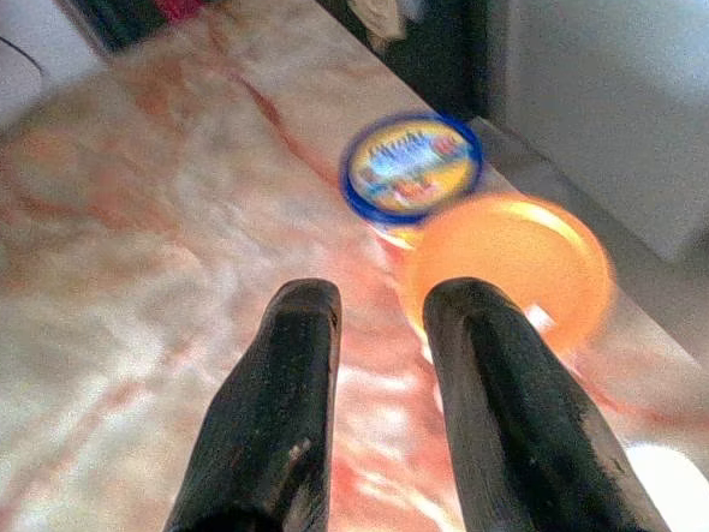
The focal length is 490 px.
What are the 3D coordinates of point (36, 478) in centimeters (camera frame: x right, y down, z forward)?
(-24.8, 16.6, 37.7)

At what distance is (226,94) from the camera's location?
1.881 feet

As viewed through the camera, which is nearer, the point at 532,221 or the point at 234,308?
the point at 532,221

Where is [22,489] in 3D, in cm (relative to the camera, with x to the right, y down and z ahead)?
(-25.9, 17.4, 37.7)

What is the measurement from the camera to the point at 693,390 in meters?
0.293

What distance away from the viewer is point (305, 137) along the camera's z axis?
49.6cm

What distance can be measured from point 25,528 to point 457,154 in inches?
16.67

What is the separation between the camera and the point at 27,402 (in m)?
0.421

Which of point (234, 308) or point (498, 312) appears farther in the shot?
point (234, 308)

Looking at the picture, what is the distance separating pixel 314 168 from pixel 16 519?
0.371 metres

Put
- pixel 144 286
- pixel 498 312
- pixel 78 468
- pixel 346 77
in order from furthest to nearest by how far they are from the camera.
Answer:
pixel 346 77 → pixel 144 286 → pixel 78 468 → pixel 498 312

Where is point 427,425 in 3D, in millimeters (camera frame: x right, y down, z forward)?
(47, 103, 315)

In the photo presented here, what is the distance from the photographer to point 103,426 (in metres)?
0.380

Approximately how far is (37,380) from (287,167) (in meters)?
0.297

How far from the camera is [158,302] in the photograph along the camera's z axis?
432 mm

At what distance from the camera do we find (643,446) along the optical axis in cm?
28.4

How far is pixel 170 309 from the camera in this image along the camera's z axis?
0.423 metres

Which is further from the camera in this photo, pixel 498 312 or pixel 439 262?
pixel 439 262

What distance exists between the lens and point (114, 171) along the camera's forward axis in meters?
0.558

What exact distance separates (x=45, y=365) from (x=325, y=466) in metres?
0.472

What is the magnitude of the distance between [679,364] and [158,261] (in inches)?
16.64

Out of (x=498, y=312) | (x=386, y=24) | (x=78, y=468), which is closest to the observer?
(x=498, y=312)

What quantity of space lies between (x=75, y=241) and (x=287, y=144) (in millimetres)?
252
